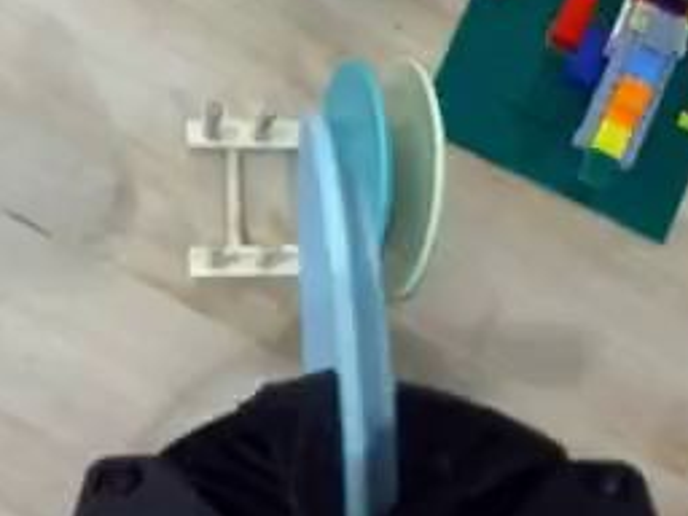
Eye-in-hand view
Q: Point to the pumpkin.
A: Not in the image
Q: how far away is the surface at (x=127, y=224) from the camera in this shot
(in mm)
A: 526 mm
Q: From the camera, how far is the pale green plate at (x=415, y=162)? (in mm)
A: 459 mm
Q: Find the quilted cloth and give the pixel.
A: No quilted cloth in view
